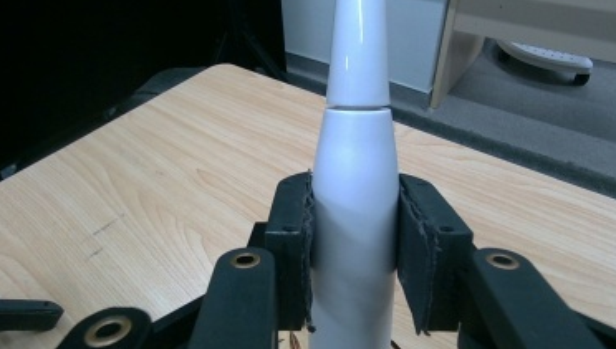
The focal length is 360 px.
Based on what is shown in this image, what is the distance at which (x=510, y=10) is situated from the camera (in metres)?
1.107

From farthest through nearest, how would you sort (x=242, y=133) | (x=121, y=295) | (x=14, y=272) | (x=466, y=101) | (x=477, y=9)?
(x=466, y=101) → (x=477, y=9) → (x=242, y=133) → (x=14, y=272) → (x=121, y=295)

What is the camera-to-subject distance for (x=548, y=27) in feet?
3.516

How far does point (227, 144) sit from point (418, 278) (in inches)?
13.63

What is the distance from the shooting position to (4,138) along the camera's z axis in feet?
3.986

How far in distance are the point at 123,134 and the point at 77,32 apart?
1.106 metres

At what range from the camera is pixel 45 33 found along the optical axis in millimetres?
1191

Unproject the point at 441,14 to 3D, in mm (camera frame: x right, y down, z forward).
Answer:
(463, -556, 1233)

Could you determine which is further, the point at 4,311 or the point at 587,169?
the point at 587,169

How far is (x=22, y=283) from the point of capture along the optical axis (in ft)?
0.951

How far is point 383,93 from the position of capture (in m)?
0.086

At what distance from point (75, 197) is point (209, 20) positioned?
1.423 meters

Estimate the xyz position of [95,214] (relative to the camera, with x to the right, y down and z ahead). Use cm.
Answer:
(-19.8, 3.7, 34.0)

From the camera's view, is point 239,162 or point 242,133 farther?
point 242,133

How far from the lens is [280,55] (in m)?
1.448

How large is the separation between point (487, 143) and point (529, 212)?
1.098 m

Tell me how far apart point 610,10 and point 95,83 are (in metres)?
1.701

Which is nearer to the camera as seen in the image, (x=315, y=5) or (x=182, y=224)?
(x=182, y=224)

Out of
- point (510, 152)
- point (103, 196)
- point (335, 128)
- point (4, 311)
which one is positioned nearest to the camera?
point (335, 128)

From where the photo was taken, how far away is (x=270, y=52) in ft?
4.754

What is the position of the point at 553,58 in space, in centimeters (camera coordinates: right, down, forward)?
(104.1, -49.1, 148.2)

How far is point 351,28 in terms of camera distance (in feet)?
0.276

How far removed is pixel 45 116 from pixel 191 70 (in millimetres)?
646
